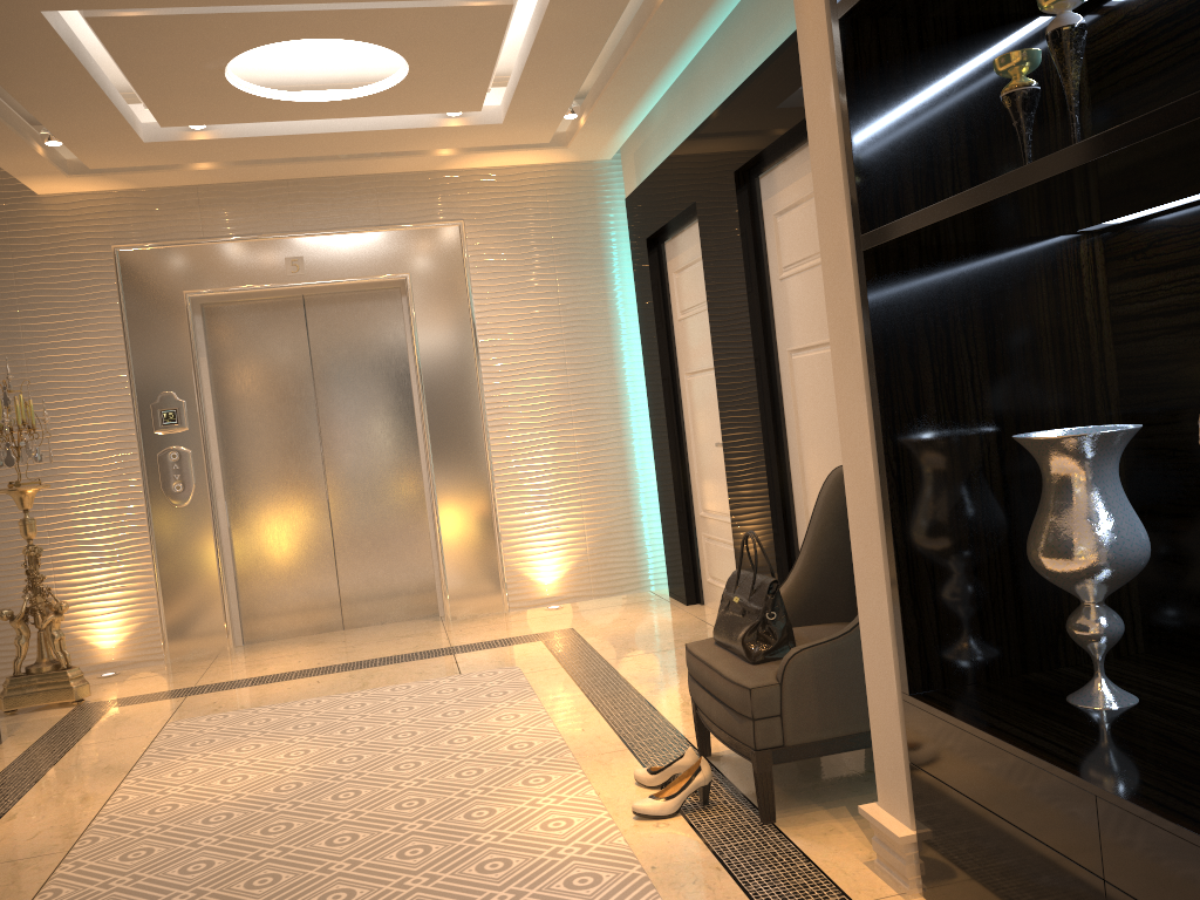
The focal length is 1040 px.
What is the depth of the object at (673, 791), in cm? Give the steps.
Edges: (636, 814), (709, 764)
Real size ~ 24.3 cm
Apparent size = sqrt((709 - 636)**2 + (814 - 764)**2) = 88 px
Distance from the camera = focal length * real size / apparent size = 1040 * 24.3 / 88 = 287.2 cm
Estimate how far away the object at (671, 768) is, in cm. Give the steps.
Edges: (635, 782), (699, 757)
Real size ~ 20.0 cm
Apparent size = sqrt((699 - 635)**2 + (782 - 757)**2) = 69 px
Distance from the camera = focal length * real size / apparent size = 1040 * 20.0 / 69 = 301.4 cm
